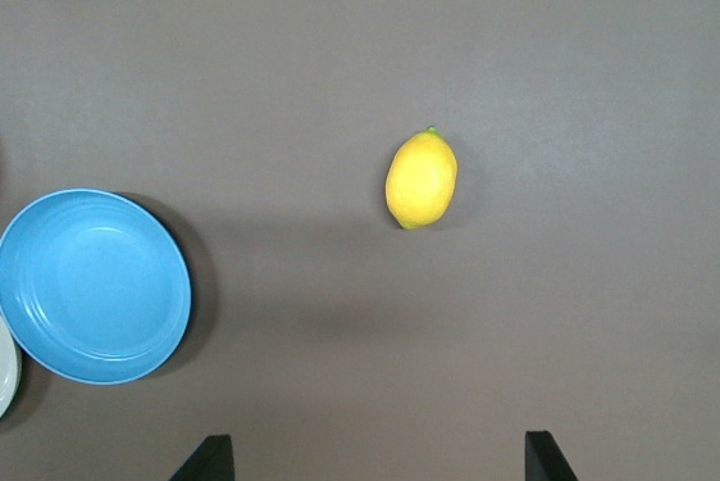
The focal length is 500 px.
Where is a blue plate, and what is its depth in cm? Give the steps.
Pixel: (95, 282)
Opposite edges: (95, 190), (95, 382)
Size in the image = 382 - 190 = 192 px
Physical size ≈ 19.7 cm
Depth = focal length × physical size / size in the image = 500 × 19.7 / 192 = 51.3 cm
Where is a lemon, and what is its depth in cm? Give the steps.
Pixel: (419, 186)
Opposite edges: (389, 206), (453, 155)
Size in the image = √((453 - 389)² + (206 - 155)²) = 82 px
Physical size ≈ 7.2 cm
Depth = focal length × physical size / size in the image = 500 × 7.2 / 82 = 43.9 cm
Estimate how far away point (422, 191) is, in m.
0.428
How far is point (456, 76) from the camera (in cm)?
46.6
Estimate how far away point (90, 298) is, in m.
0.505
